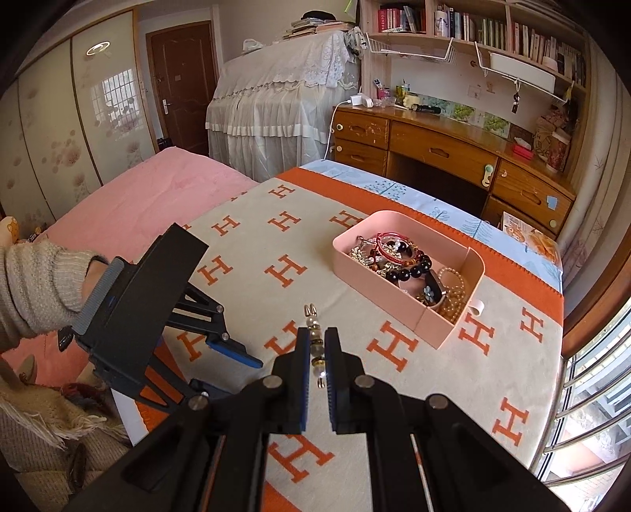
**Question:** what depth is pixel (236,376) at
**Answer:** About 22.7cm.

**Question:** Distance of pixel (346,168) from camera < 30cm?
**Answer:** no

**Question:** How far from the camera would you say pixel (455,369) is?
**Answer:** It's about 21.4cm away.

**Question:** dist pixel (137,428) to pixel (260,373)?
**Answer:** The distance is about 16.9cm.

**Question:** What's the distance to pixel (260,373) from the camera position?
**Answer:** That's 23.0cm.

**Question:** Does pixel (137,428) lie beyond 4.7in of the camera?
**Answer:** yes

